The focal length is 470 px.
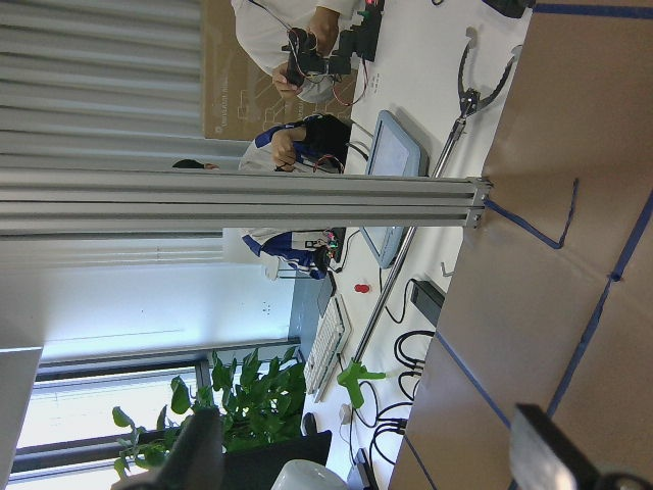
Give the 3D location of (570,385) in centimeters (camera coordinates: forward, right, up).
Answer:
(52.3, 26.7, -15.5)

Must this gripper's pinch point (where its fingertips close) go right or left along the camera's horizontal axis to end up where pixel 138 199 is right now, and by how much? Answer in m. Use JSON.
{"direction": "left", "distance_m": 0.210}

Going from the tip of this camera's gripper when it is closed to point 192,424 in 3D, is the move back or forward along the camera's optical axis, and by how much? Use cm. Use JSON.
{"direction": "back", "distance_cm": 2.7}

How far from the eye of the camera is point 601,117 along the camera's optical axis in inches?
18.89

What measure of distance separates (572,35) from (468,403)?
49.9 centimetres

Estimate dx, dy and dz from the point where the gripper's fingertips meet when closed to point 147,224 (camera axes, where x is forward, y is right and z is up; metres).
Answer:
(0.351, -0.207, 0.080)

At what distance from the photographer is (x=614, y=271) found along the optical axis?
470 mm

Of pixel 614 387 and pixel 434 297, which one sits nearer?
pixel 614 387

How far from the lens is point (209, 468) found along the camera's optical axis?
130 millimetres

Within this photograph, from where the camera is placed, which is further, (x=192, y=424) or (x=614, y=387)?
(x=614, y=387)

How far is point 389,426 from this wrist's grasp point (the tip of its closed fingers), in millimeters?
903

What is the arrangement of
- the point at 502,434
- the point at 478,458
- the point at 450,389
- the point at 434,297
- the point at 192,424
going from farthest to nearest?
the point at 434,297
the point at 450,389
the point at 478,458
the point at 502,434
the point at 192,424

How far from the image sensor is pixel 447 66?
2.823 ft

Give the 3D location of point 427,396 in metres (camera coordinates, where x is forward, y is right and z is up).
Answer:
(0.807, 0.167, -0.258)

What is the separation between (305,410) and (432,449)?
0.976m

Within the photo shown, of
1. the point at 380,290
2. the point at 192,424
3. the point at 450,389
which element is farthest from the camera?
the point at 380,290

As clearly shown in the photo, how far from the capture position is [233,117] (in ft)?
9.470

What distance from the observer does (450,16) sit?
84.8 cm

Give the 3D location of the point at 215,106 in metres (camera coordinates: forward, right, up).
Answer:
(2.835, -0.674, 0.826)

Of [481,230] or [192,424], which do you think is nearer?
[192,424]

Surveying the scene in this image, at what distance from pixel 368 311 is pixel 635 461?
761 millimetres

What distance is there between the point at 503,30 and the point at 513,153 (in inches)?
9.72

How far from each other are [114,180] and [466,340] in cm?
51.6

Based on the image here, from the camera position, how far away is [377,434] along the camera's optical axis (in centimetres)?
103.9

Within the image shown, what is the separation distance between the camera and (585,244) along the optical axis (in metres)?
0.501

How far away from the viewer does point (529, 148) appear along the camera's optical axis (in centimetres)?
57.3

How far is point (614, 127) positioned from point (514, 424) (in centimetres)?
43.2
